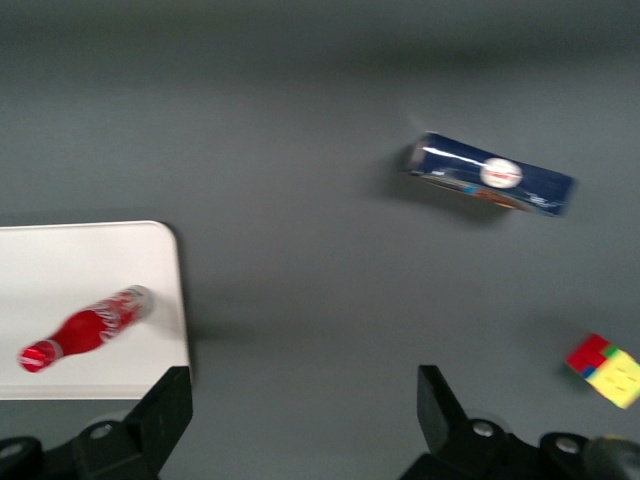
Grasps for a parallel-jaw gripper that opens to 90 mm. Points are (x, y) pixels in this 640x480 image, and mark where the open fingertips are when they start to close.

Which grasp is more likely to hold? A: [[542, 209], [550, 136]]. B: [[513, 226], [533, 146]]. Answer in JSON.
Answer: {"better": "B", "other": "finger_hits_object"}

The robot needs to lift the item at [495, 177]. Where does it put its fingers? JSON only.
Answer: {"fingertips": [[476, 199], [496, 147]]}

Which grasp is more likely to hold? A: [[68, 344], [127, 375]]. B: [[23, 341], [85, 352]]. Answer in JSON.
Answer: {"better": "B", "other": "finger_hits_object"}

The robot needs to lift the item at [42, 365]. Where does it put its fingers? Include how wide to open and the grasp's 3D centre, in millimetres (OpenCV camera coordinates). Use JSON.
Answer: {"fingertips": [[58, 317], [64, 378]], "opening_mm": 68, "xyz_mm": [-280, 115, 406]}

